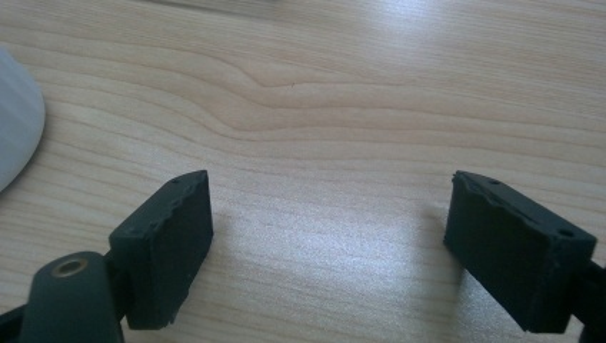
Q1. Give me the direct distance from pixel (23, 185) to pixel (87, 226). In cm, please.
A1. 3

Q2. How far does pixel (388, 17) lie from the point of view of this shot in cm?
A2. 16

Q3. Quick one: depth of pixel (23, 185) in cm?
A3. 11

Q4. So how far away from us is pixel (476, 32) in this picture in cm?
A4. 15

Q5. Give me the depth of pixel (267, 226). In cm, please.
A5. 11

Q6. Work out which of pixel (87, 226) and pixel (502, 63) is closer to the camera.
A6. pixel (87, 226)

